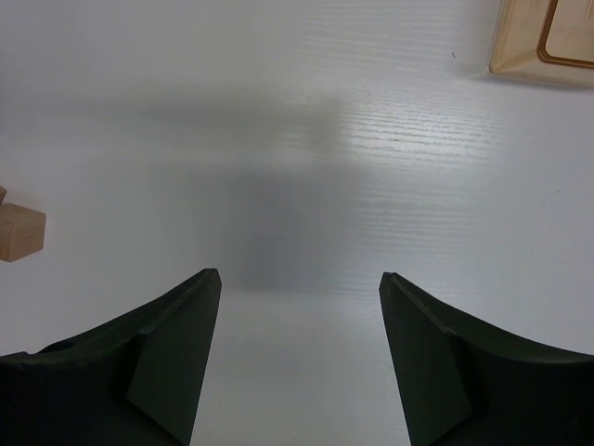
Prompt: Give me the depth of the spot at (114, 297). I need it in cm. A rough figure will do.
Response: around 29 cm

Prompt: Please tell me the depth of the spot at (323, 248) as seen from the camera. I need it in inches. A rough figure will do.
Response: around 10 in

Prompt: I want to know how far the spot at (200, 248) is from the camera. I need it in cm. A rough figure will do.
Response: around 27 cm

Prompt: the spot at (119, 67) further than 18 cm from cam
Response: yes

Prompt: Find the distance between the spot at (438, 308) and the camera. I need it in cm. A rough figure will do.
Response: around 10 cm

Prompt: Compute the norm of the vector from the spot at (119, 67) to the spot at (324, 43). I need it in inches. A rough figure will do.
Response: around 5 in

